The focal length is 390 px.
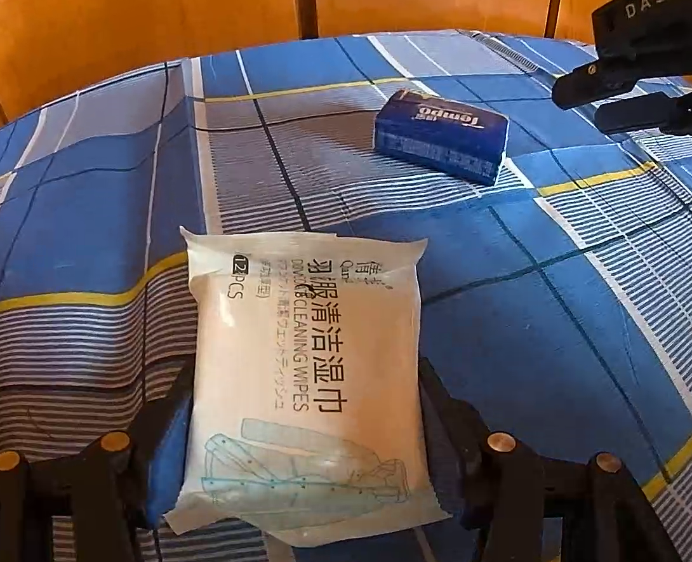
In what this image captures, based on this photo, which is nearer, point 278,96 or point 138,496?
point 138,496

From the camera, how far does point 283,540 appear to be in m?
0.092

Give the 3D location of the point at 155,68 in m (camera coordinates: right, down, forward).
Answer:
(-0.181, -0.205, 0.304)

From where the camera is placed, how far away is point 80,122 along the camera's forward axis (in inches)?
10.12

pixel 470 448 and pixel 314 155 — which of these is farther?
pixel 314 155

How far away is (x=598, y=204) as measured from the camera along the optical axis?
0.654 feet

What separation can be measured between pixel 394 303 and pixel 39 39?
44.4cm

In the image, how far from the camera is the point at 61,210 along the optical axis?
0.608ft

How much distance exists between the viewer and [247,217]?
6.98 inches

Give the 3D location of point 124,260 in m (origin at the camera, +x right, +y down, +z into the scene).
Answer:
(-0.105, -0.009, 0.165)

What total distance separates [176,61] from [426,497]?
388mm

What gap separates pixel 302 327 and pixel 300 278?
19 mm

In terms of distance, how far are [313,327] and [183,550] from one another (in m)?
0.082

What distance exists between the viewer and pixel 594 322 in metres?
0.146

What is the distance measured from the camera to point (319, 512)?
9.0 cm

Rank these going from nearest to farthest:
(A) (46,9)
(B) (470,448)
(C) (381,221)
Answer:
(B) (470,448) < (C) (381,221) < (A) (46,9)

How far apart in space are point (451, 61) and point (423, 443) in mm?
347

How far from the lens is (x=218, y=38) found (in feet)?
1.139

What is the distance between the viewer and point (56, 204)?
18.9 centimetres

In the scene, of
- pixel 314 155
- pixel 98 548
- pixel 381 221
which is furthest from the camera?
pixel 314 155

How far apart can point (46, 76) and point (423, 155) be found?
408mm

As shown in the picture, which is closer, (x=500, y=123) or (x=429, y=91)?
(x=500, y=123)

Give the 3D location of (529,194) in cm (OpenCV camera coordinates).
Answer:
(10.5, -4.7, 20.1)
